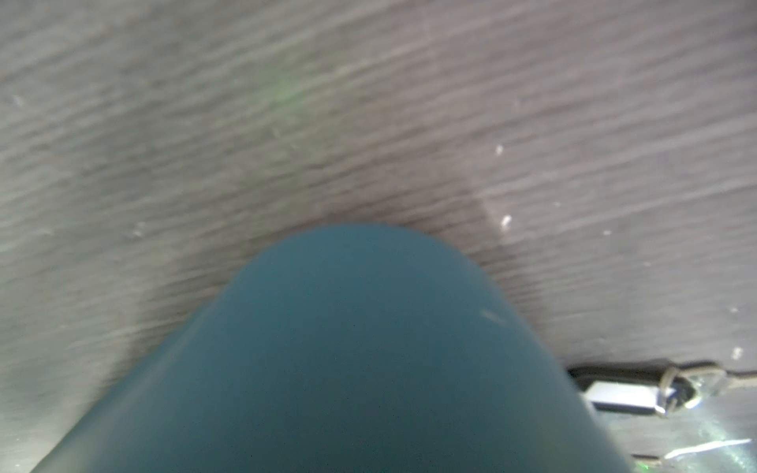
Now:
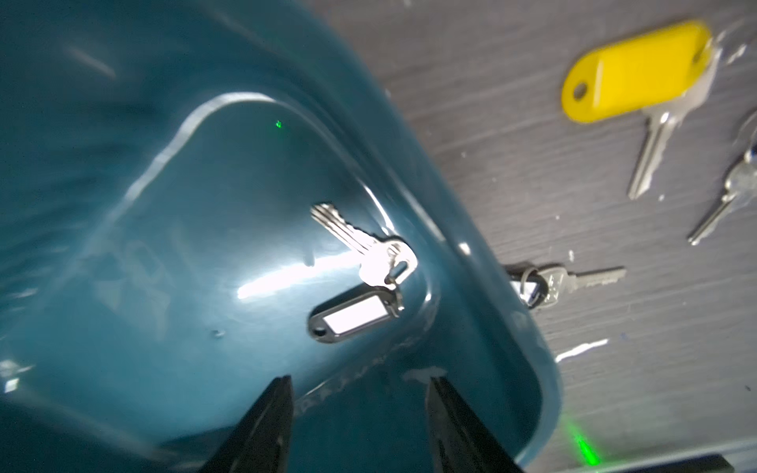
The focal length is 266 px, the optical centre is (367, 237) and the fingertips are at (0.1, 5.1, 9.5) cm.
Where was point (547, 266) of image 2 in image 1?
[694, 365]
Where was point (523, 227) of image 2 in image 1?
[674, 321]
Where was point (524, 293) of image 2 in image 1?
[662, 399]
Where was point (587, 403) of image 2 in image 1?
out of view
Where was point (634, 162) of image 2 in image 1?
out of view
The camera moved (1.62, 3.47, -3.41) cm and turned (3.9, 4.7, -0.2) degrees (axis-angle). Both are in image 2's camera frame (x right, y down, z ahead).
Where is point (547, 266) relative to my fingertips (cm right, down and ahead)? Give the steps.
Match in image 1: (694, 365)
Lens distortion: small
With the camera's turn undone = (694, 365) rotated by (-3.9, -4.7, 0.2) degrees = (653, 376)
Disparity in y = 376 - 266 = 110 px
Pixels from centre = 376 - 237 = 139 px
Depth = (focal length × move down - pixels from centre × move ahead) / disparity = (266 × 3.47 - 139 × (-3.41)) / 110 = (923.02 - (-473.99)) / 110 = 1397.01 / 110 = 12.7 cm
Right of the camera = (x - centre x) × depth / focal length = (547 - 367) × 12.7 / 266 = 8.6 cm
Down from the camera = (y - centre y) × depth / focal length = (266 - 237) × 12.7 / 266 = 1.4 cm
Offset = (right, down, depth) - fingertips = (8.6, 1.4, 12.7) - (0.1, 5.1, 9.5) = (8.5, -3.7, 3.2) cm
Is that point where the fingertips would close? no
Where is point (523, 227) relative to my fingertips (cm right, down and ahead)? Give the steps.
Match in image 1: (674, 321)
Lens distortion: small
With the camera's turn undone = (674, 321) rotated by (-3.9, -4.7, 0.2) degrees = (633, 334)
Disparity in x = 633 - 523 = 110 px
Pixels from centre = 633 - 367 = 266 px
Depth = (focal length × move right - pixels from centre × move ahead) / disparity = (266 × 1.62 - 266 × (-3.41)) / 110 = (430.92 - (-907.06)) / 110 = 1337.98 / 110 = 12.2 cm
Right of the camera = (x - centre x) × depth / focal length = (523 - 367) × 12.2 / 266 = 7.2 cm
Down from the camera = (y - centre y) × depth / focal length = (227 - 237) × 12.2 / 266 = -0.5 cm
Offset = (right, down, depth) - fingertips = (7.2, -0.5, 12.2) - (0.1, 5.1, 9.5) = (7.1, -5.6, 2.7) cm
Is that point where the fingertips would close? no
